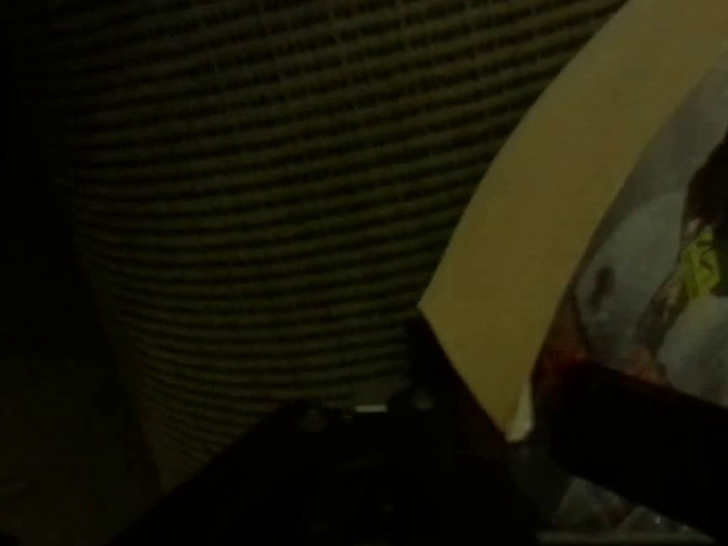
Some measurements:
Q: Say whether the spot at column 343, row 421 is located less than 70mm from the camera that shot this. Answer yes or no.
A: No
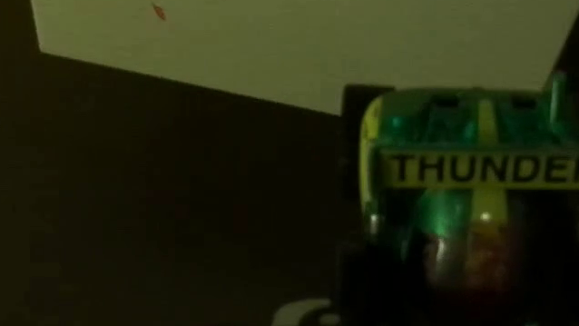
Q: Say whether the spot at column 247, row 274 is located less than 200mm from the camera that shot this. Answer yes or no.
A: No
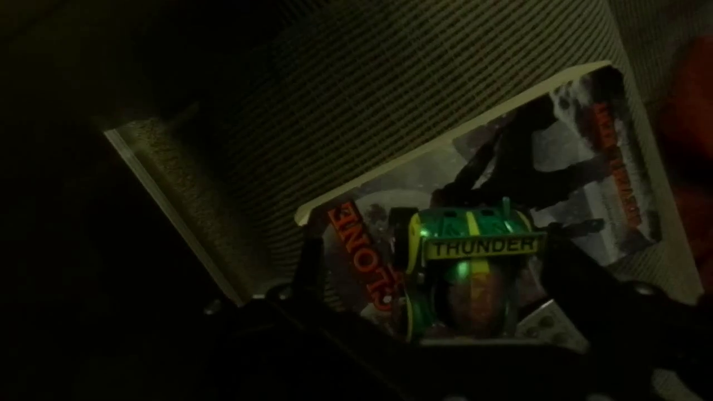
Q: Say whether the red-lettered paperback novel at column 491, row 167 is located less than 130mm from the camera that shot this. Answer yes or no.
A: No
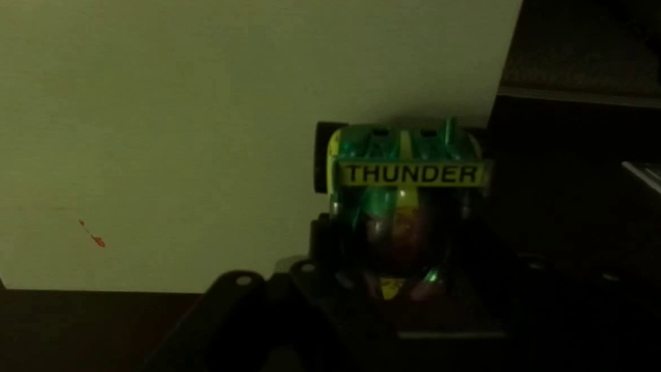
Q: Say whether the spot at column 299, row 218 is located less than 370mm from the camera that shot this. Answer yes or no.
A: Yes
